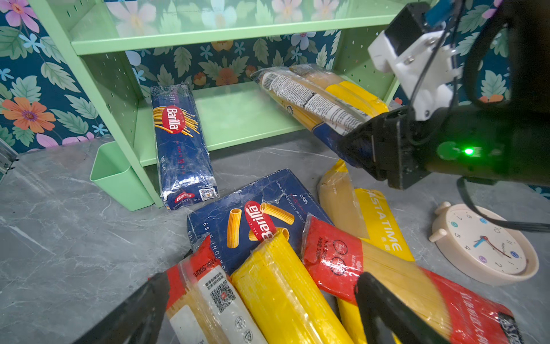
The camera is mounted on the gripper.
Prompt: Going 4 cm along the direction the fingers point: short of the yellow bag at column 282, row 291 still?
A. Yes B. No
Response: A

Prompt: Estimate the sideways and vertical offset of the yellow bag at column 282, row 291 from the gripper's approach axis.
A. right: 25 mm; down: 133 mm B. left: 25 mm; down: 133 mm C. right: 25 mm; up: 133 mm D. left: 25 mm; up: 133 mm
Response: A

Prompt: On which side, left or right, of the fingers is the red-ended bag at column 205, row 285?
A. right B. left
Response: B

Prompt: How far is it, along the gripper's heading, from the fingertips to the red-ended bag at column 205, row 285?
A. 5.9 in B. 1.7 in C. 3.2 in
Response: C

